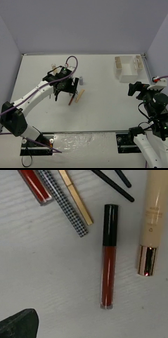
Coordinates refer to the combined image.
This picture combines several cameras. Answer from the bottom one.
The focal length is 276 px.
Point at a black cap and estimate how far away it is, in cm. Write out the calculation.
Location: (110, 225)
Edges: (109, 246), (111, 205)
Size in pixels = sqrt((111 - 109)**2 + (246 - 205)**2) = 41 px
Physical size ~ 3.8 cm
Distance from the camera = focal length * physical size / size in pixels = 276 * 3.8 / 41 = 25.6 cm
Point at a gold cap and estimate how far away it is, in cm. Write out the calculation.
Location: (147, 261)
Edges: (145, 276), (148, 247)
Size in pixels = sqrt((148 - 145)**2 + (276 - 247)**2) = 29 px
Physical size ~ 2.9 cm
Distance from the camera = focal length * physical size / size in pixels = 276 * 2.9 / 29 = 27.6 cm
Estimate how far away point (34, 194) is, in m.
0.245
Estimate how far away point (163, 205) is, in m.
0.252
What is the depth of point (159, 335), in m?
0.306
